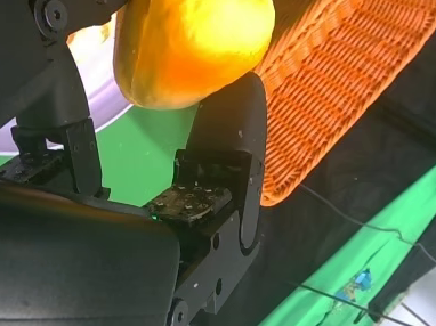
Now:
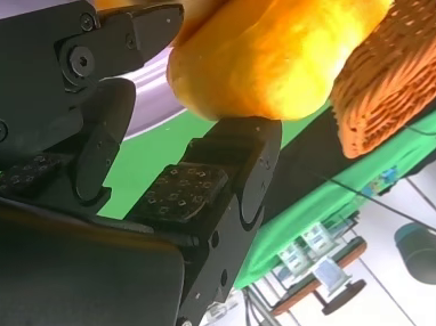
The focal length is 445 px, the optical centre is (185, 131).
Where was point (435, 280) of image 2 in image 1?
out of view
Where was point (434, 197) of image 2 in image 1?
out of view
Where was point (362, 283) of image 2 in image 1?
out of view
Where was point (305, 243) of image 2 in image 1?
out of view
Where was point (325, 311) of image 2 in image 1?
out of view
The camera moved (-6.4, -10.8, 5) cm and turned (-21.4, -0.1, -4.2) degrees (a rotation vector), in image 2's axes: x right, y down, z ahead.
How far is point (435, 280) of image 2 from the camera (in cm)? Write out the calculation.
Match in image 1: out of view, so can't triangulate
Depth by eye ≈ 129.3 cm
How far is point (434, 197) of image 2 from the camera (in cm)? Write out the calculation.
Match in image 1: out of view, so can't triangulate
Depth by eye ≈ 171.2 cm
